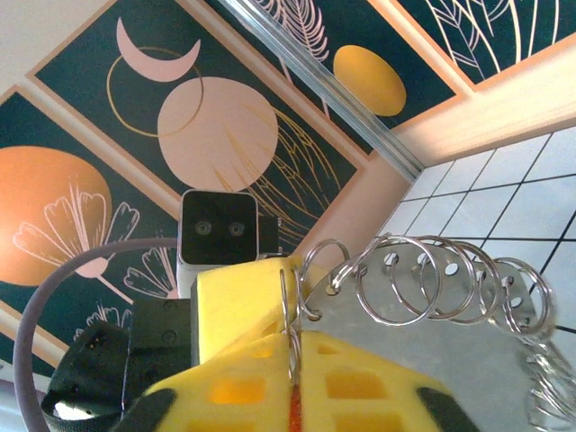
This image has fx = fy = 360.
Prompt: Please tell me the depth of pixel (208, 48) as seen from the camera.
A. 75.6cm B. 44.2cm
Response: A

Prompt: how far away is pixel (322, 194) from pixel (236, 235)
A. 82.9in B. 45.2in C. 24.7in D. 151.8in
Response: C

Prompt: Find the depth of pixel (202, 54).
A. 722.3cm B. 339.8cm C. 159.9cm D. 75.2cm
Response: D

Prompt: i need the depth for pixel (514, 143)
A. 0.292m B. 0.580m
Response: B

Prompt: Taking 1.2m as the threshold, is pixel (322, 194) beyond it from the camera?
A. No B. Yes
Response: A

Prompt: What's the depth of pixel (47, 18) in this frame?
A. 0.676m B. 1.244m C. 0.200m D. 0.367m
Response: A

